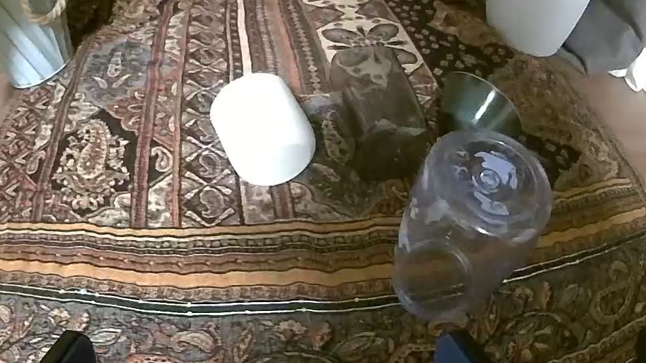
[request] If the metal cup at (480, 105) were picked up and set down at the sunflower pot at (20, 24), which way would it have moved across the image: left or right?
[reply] Left.
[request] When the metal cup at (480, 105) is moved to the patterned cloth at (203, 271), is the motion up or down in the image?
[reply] Down.
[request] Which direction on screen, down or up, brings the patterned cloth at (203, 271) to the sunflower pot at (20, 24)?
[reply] Up.
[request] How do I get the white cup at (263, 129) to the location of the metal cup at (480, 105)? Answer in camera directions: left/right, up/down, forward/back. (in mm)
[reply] Right by 167 millimeters, up by 26 millimeters, forward by 2 millimeters.
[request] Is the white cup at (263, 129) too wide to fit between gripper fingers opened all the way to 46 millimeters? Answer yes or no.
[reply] Yes.
